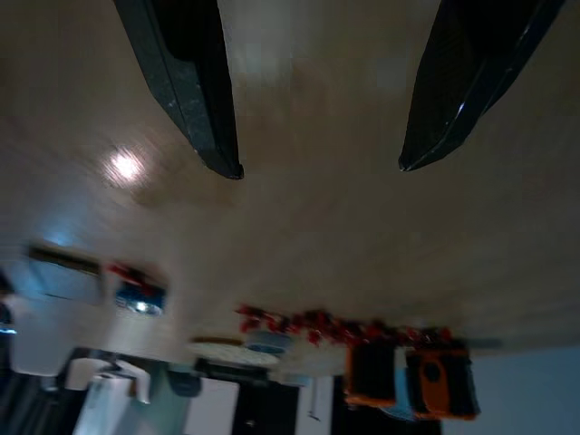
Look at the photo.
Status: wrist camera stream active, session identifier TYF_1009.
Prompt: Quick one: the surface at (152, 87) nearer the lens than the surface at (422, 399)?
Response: yes

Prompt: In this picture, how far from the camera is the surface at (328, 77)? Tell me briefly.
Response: About 157 millimetres from the camera.

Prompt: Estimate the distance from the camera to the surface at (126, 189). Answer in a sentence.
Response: The depth is 255 millimetres.

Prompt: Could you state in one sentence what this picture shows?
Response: The picture shows a gripper's two black fingers over a dimly lit brownish tabletop, with blurry red, blue, and black-and-orange objects in the background.

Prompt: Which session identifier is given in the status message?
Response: The session identifier is TYF_1009.

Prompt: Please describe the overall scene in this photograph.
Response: The view is dim and appears upside down, with a broad brownish surface filling most of the frame and two black gripper fingers reaching in from the top. Toward the bottom there are blurry items, including a row of small red objects and black items with orange edges. A bright reflection shines on the left side of the surface.

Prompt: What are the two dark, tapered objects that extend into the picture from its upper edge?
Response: They are the fingers of the gripper.

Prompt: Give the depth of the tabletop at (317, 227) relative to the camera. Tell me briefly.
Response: About 268 millimetres from the camera.

